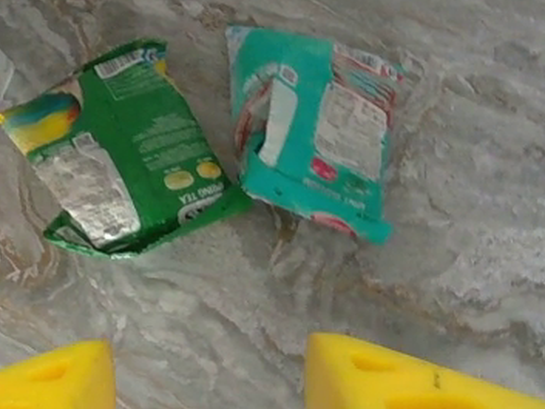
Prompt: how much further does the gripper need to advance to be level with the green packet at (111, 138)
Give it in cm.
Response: 27 cm more.

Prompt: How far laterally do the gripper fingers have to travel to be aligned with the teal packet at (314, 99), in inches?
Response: From here, 3 in right.

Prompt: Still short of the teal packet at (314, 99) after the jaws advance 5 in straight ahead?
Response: Yes.

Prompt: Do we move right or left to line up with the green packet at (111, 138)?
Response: Left, that's it.

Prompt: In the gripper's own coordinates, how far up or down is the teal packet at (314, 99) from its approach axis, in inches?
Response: Move the gripper 3 in down.

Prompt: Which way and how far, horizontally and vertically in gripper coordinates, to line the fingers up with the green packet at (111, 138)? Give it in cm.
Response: Go 6 cm left and 9 cm down.

